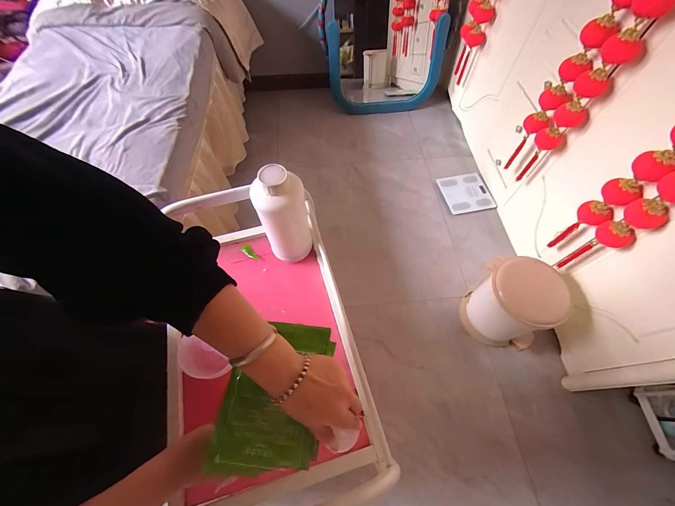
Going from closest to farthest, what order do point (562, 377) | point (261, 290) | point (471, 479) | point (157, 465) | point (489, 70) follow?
point (157, 465)
point (261, 290)
point (471, 479)
point (562, 377)
point (489, 70)

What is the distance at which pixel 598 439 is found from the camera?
3.640ft

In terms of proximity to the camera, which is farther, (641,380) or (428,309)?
(428,309)

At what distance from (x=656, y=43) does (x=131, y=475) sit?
4.761ft

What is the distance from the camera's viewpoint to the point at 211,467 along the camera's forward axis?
330 mm

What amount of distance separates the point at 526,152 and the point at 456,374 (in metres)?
0.986

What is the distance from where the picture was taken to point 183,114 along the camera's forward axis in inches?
38.86

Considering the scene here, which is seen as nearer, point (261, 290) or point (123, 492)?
point (123, 492)

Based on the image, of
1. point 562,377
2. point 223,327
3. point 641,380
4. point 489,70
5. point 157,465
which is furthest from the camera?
point 489,70

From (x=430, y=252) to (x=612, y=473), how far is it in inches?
41.26

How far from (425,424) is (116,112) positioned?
1.593 metres

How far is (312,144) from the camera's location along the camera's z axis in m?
1.725

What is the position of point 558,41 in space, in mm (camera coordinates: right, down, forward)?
(859, -821, 1107)

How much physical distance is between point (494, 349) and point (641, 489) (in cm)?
59.9

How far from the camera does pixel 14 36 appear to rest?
150.4cm

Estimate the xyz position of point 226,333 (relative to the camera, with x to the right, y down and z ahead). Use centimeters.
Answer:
(-12.5, 9.1, 32.3)

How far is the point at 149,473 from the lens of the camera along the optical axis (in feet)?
1.206

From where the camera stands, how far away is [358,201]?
1644 mm

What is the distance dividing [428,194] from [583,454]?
4.201ft

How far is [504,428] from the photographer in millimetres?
1155

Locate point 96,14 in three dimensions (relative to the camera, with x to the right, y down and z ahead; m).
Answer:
(-1.020, -1.010, 1.209)

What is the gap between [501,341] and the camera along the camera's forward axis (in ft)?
3.923

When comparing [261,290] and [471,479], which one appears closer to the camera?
[261,290]
